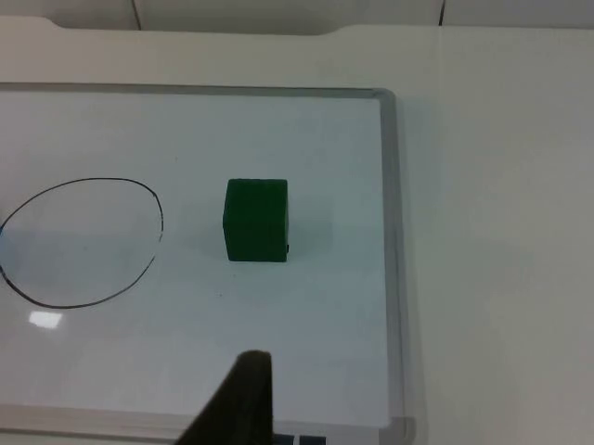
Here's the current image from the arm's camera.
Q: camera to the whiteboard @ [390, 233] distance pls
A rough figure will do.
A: 48 centimetres
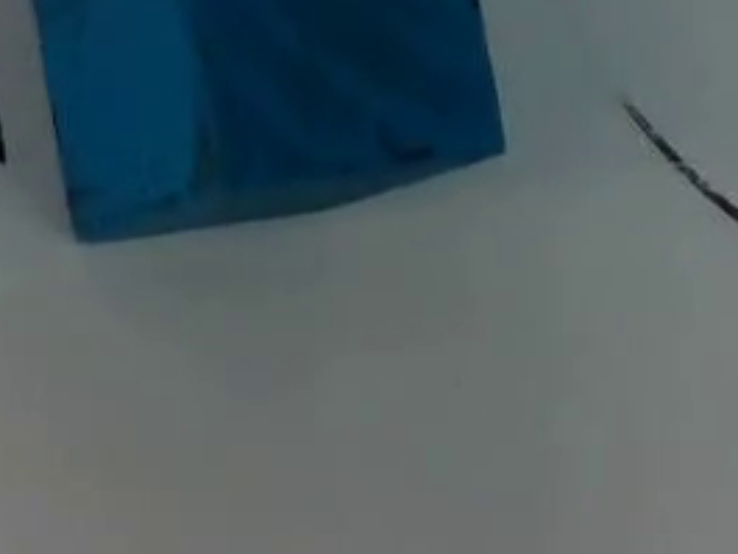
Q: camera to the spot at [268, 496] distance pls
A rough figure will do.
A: 28 centimetres
